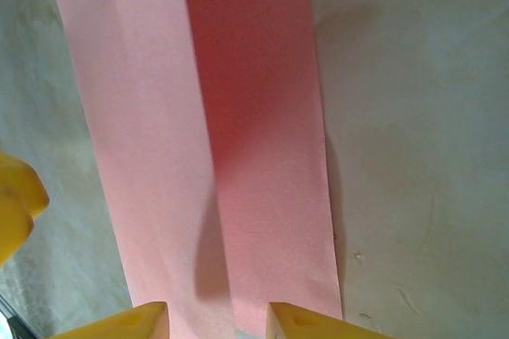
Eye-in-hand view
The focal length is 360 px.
[request] Horizontal and vertical move so the jaws point at the pink sheet at (127, 20)?
A: left by 30 millimeters, down by 70 millimeters
B: left by 30 millimeters, up by 70 millimeters
C: right by 30 millimeters, up by 70 millimeters
D: right by 30 millimeters, down by 70 millimeters
[reply] B
[request] how far ahead of the gripper tips is the pink sheet at (127, 20) along its axis
A: 569 millimeters
B: 65 millimeters
C: 276 millimeters
D: 134 millimeters
[reply] B
